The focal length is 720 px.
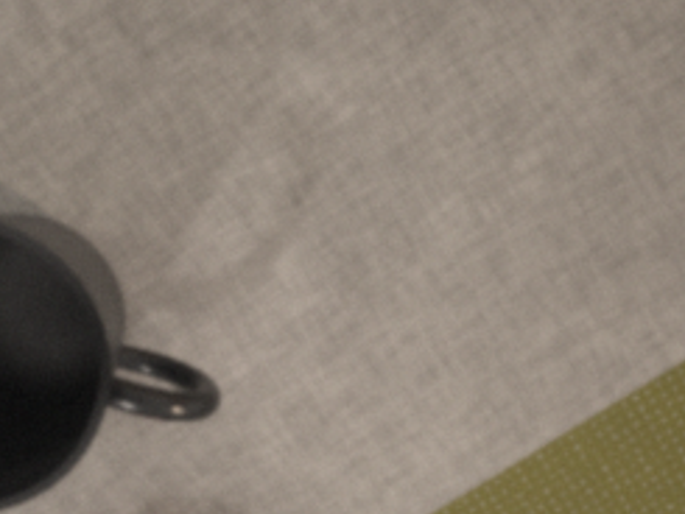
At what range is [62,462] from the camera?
18.9cm

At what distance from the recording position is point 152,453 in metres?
0.285

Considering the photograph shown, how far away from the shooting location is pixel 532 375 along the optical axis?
1.059 feet

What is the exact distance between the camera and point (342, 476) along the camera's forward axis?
12.04 inches

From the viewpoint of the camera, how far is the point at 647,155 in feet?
1.075
